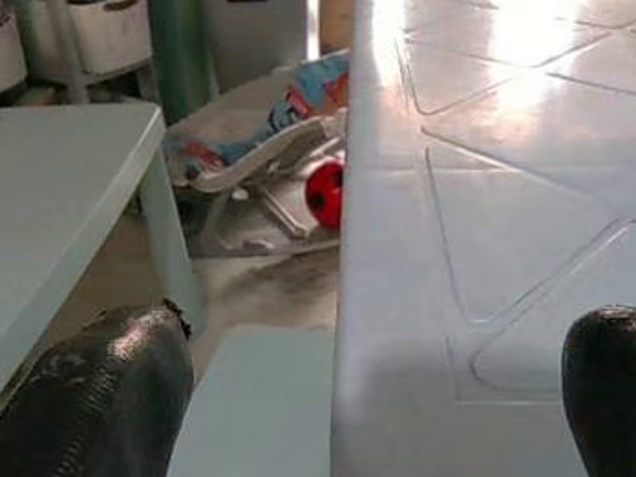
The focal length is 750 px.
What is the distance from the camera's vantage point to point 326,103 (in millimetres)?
1484

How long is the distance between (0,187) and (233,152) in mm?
640

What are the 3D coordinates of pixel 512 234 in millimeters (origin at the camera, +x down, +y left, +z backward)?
(-1, -59, -226)

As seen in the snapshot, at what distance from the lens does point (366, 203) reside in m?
0.252

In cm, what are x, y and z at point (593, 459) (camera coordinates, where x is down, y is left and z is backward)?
(2.9, -3.6, -9.3)

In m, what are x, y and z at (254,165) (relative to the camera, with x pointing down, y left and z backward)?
(-0.131, 0.116, -1.373)

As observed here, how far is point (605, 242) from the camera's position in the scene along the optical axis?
8.64 inches

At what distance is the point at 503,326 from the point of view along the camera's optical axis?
18.5 cm

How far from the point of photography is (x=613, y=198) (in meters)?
0.246

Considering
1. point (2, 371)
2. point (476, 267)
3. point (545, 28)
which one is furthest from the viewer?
point (2, 371)

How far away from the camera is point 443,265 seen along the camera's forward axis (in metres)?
0.212

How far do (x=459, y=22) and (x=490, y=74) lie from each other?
107 mm

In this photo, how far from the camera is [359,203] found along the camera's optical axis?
0.827 ft

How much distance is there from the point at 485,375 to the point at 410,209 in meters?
0.087

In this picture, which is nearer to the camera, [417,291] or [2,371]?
[417,291]

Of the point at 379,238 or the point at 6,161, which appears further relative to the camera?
the point at 6,161

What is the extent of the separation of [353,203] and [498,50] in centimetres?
19.9

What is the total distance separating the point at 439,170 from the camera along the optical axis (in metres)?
0.273

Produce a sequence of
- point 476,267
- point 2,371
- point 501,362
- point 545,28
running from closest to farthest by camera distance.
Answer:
point 501,362 < point 476,267 < point 545,28 < point 2,371

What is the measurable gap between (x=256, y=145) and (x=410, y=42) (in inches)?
43.32

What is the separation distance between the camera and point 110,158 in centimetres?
97.1

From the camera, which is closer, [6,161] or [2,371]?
[2,371]

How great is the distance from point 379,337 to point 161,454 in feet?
0.332
